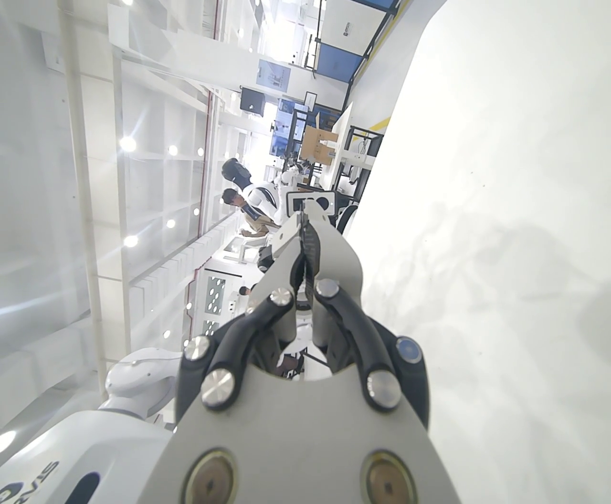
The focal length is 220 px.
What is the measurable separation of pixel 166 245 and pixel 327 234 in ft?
18.08

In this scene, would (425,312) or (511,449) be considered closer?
(511,449)

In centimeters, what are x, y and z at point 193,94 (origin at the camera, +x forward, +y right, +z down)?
(407.5, -239.8, -274.9)

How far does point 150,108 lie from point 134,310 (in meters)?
3.50

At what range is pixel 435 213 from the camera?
282 mm

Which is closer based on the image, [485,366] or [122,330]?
[485,366]

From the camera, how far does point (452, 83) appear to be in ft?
1.01

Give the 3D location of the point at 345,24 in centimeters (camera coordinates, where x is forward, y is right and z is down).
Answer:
(326.9, 42.0, -328.3)

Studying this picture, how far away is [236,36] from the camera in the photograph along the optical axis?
427.3 centimetres

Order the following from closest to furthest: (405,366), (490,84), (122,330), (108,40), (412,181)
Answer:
(405,366), (490,84), (412,181), (108,40), (122,330)

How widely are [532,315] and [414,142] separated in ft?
1.04

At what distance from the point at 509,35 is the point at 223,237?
647.8 cm

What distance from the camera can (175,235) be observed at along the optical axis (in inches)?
186.43

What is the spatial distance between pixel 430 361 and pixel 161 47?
14.680ft

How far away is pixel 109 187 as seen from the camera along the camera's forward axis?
281.8 cm

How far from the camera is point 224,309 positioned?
218.61 inches

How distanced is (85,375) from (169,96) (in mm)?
5009

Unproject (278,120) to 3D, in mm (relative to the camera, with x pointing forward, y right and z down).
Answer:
(4494, -864, -2483)

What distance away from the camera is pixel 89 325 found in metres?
3.44

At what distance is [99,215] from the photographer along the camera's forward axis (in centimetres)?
293.2

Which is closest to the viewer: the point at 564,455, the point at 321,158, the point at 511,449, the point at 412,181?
the point at 564,455

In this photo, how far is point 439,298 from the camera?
0.803 feet

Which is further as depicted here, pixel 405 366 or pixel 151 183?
pixel 151 183
